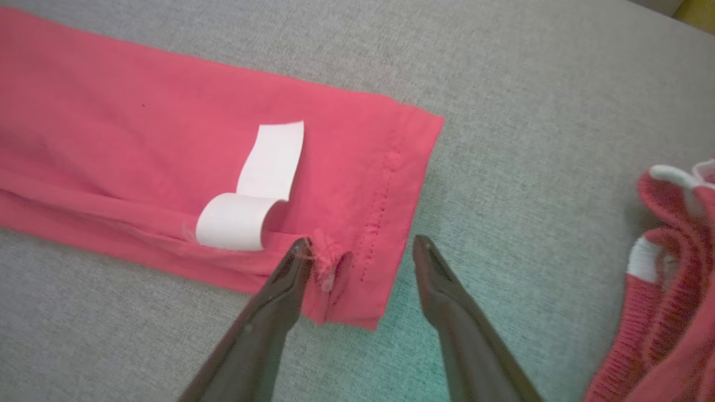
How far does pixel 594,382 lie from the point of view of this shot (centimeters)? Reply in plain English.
Its depth is about 11.3cm.
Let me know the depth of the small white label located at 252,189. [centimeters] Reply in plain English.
About 12.2cm.
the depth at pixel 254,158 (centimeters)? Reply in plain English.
It's roughly 12.8cm from the lens.
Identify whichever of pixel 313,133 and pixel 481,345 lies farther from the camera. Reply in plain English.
I'd go with pixel 313,133.
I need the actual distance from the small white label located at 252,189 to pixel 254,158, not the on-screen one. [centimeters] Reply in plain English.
Just about 1.6cm.
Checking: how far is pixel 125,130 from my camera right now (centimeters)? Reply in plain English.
13.5cm.
